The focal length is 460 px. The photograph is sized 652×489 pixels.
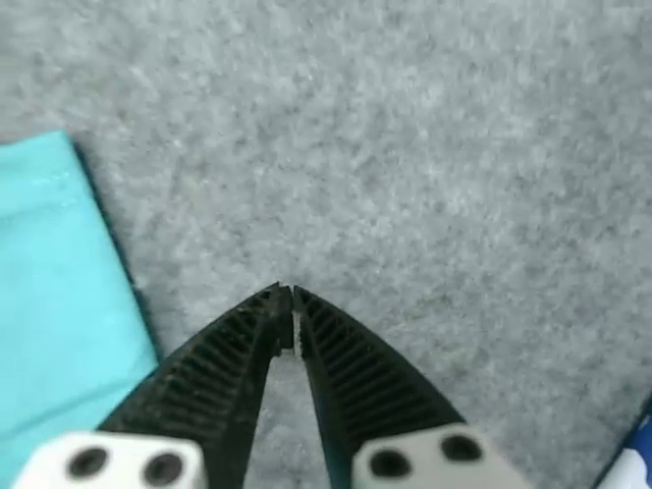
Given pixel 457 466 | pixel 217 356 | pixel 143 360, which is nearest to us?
pixel 457 466

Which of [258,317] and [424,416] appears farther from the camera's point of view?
[258,317]

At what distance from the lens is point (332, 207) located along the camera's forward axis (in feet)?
0.408

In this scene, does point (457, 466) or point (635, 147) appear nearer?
point (457, 466)

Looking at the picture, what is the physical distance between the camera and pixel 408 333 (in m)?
0.132

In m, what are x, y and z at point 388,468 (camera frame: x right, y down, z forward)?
(0.011, 0.038, 0.076)

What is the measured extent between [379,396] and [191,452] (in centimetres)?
3.7

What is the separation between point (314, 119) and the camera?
0.120 meters

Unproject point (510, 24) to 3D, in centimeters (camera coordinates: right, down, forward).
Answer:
(4.9, -5.5, 12.1)

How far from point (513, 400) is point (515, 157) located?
71 millimetres

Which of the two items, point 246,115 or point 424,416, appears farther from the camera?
point 246,115

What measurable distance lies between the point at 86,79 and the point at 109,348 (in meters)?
0.069

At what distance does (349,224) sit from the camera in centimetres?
12.6

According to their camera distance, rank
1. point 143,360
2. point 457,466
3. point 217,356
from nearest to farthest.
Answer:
point 457,466
point 217,356
point 143,360

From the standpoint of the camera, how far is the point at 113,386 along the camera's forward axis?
0.125 metres

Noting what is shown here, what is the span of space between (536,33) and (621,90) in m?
0.029

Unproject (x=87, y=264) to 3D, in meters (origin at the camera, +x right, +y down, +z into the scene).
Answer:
(-0.060, 0.007, 0.120)

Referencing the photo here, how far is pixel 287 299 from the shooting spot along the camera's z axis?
12.3 cm

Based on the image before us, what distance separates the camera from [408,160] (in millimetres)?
124

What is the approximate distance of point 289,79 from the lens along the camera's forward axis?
11.8cm

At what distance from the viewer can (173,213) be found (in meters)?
0.121

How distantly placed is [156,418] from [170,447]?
0.036 feet

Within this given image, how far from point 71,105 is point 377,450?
0.345ft
